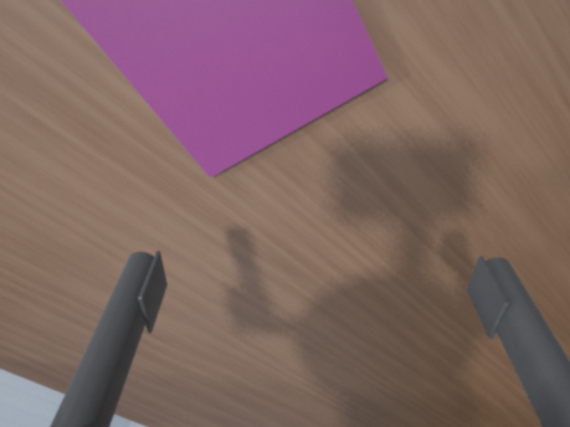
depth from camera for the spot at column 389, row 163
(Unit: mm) 211 mm, roughly.
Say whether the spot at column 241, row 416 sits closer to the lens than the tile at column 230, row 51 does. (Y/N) N.
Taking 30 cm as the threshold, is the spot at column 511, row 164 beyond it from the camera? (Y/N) N.
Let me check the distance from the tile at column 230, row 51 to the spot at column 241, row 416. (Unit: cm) Somewhere around 29.6 cm.
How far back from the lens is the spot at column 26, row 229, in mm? Roughly 230 mm.
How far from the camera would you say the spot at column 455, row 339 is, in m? I'd estimate 0.298 m.
